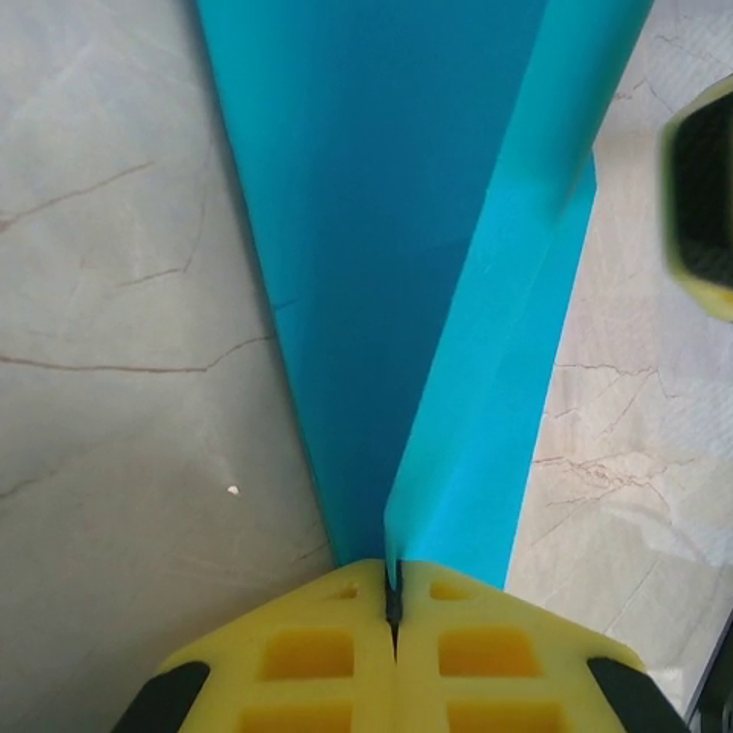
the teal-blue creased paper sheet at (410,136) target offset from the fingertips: right: 0 cm; up: 7 cm; forward: 1 cm
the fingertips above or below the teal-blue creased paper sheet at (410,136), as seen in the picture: below
